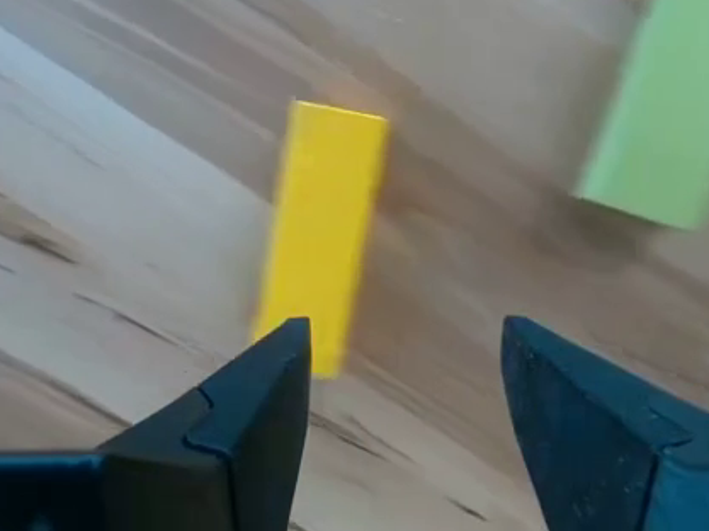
Pointing the fingers straight at the yellow bar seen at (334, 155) calls for a shift of 18 millimetres left and 26 millimetres up.
The arm brings its fingertips to the green block by translating the gripper 74 millimetres right, 49 millimetres up and 50 millimetres forward.
